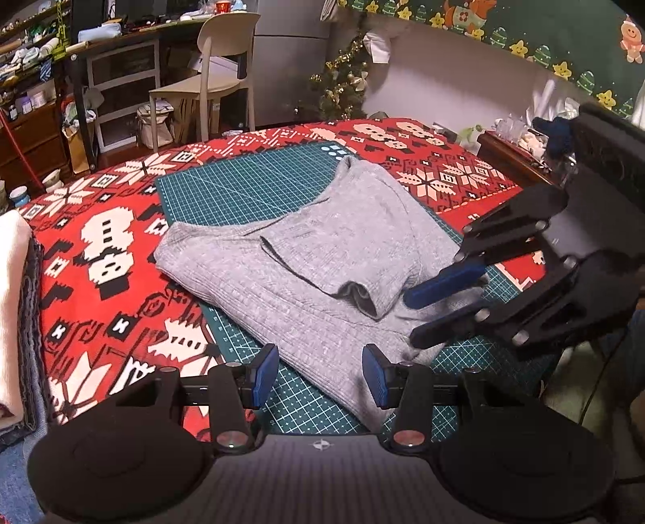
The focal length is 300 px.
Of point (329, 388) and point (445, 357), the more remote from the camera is point (445, 357).
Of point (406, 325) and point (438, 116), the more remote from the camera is point (438, 116).
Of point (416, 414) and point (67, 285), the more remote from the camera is point (67, 285).
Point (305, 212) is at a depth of 30.2 cm.
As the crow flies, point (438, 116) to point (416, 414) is 153.0 cm.
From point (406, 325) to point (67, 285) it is 31.6 cm.
